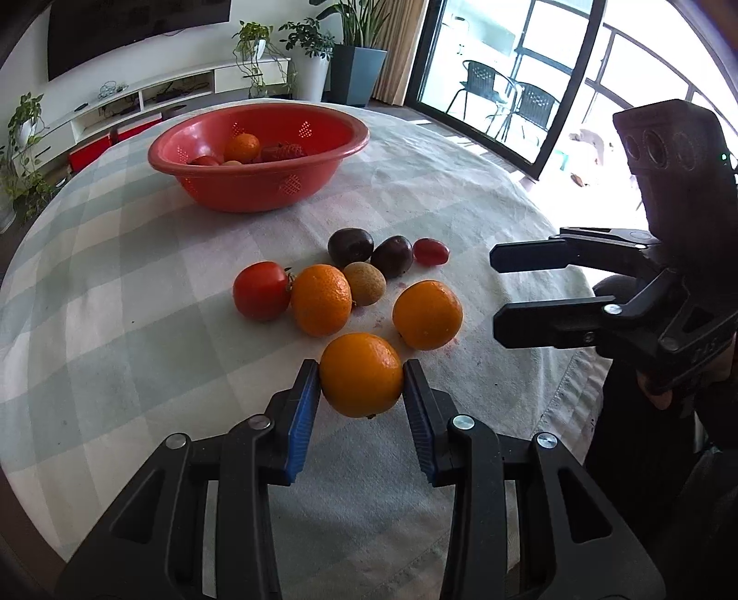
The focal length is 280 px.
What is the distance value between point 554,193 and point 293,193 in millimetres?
2656

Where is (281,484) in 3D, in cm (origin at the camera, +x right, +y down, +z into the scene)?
(-2.1, 5.1, 6.3)

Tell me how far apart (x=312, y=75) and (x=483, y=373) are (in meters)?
2.389

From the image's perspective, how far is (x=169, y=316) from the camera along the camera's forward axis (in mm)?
149

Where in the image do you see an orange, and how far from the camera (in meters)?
[361,375], 0.106 meters

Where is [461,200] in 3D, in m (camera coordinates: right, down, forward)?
(0.113, -0.107, 0.291)

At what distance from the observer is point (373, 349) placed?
11.3cm

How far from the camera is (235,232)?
0.681 ft

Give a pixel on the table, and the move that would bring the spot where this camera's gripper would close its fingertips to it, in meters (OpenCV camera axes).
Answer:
(115, 300), offset (-0.171, -0.032, 0.014)

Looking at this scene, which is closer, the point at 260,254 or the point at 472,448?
the point at 472,448

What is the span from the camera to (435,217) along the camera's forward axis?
260 millimetres

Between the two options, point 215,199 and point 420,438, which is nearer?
point 420,438

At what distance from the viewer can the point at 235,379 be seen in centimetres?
13.6

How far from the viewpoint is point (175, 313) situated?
5.95 inches

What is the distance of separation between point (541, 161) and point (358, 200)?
8.328 feet

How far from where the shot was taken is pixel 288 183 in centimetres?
19.6

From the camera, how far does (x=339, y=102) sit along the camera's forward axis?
2121 mm

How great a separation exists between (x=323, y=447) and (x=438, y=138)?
1.584ft

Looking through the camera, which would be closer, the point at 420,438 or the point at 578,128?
the point at 420,438
